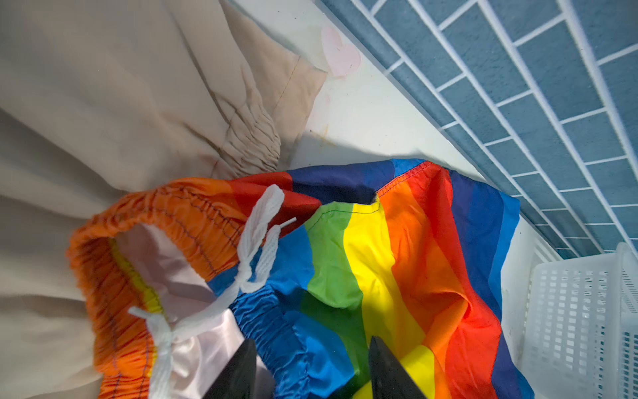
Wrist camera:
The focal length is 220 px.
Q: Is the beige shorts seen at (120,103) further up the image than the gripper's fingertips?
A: Yes.
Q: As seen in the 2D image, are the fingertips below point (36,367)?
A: No.
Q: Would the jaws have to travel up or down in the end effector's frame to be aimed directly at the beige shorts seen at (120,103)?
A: Move up.
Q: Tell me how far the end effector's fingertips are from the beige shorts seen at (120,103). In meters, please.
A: The gap is 0.146 meters.
